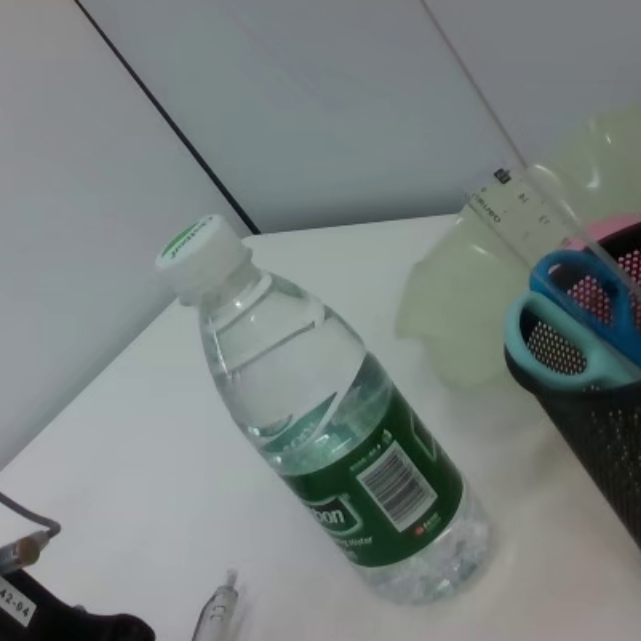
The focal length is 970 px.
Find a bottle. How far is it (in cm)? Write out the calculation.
Pixel: (309, 397)
Opposite edges: (178, 235), (462, 582)
Size in pixels = sqrt((462 - 178)^2 + (582 - 235)^2) = 448 px
True size ≈ 17.9 cm
Depth = focal length * true size / size in pixels = 970 * 17.9 / 448 = 38.8 cm
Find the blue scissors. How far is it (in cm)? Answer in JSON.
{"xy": [622, 336], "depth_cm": 30.7}
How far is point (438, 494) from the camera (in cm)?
37.6
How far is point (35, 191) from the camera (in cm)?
87.0
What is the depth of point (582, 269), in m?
0.319
